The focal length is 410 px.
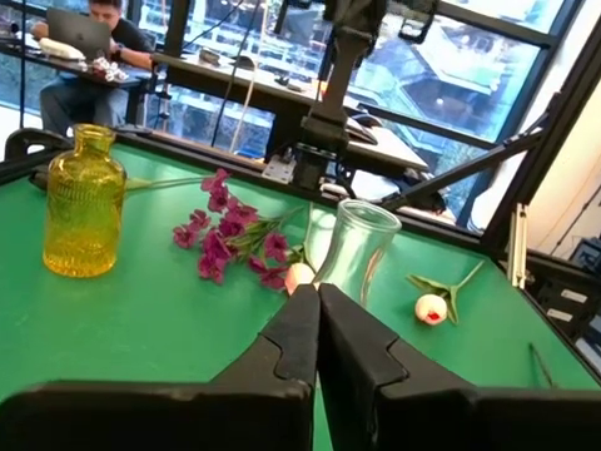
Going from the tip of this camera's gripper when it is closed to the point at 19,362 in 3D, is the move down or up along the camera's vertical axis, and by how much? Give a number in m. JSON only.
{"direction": "down", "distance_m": 0.076}

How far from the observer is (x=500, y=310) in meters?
0.599

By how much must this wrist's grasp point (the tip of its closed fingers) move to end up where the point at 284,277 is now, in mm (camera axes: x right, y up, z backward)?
(-22, -40, -357)

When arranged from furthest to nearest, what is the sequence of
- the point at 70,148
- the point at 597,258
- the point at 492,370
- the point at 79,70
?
1. the point at 79,70
2. the point at 597,258
3. the point at 70,148
4. the point at 492,370

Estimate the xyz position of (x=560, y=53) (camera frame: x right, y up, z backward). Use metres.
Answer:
(1.888, 1.255, -3.068)

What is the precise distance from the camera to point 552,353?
0.528 m

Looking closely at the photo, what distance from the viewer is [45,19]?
7.112 ft

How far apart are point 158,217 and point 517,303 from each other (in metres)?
0.552

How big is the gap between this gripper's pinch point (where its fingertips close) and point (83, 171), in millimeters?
305

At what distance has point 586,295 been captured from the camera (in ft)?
2.685

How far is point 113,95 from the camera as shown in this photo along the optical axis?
2.275 meters

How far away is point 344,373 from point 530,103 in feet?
12.457

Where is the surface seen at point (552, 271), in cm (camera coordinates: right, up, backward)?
(48.6, -8.9, -80.9)

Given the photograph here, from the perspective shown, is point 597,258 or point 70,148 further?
point 597,258

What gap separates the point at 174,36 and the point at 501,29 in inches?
115.51

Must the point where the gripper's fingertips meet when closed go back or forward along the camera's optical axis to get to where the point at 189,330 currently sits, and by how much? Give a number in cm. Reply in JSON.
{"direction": "forward", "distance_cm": 24.5}

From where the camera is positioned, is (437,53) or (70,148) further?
(437,53)

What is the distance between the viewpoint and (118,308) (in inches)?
13.72

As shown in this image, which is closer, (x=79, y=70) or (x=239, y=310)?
(x=239, y=310)

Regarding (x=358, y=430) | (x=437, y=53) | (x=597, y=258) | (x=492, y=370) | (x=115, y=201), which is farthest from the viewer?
(x=437, y=53)

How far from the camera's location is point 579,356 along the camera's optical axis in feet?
1.757

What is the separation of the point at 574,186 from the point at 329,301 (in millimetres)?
4040

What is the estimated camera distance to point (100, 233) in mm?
364

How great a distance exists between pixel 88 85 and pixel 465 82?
2.737 m

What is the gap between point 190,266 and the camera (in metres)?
0.449

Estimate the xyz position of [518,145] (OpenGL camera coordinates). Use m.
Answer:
(0.378, 0.138, -0.727)

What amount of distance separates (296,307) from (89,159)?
0.323 metres
